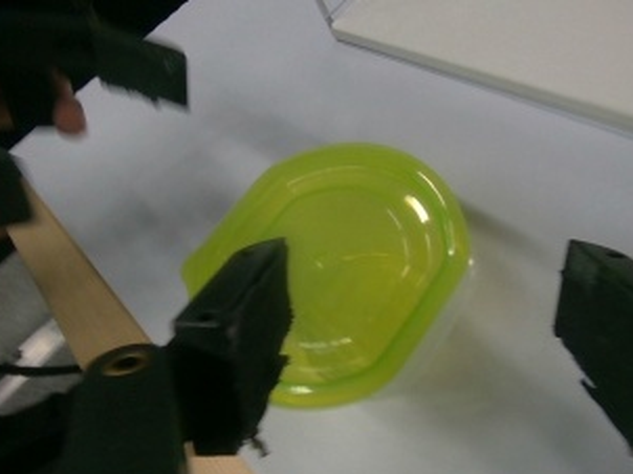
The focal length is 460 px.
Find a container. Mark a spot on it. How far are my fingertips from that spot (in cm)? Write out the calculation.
Where the fingertips would meet: pixel (414, 278), depth: about 11.2 cm
Container: pixel (338, 269), depth: about 16.6 cm
Ahead = object depth - fingertip depth = 16.6 - 11.2 = 5.4 cm
Right of the fingertips: about -2.3 cm
Down from the fingertips: about 0.0 cm
Total distance = sqrt(ahead^2 + right^2 + down^2) = sqrt(5.4^2 + (-2.3)^2 + 0.0^2) = 5.9 cm
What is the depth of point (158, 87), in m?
0.19
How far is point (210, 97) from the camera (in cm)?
35.7
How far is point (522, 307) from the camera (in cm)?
19.6
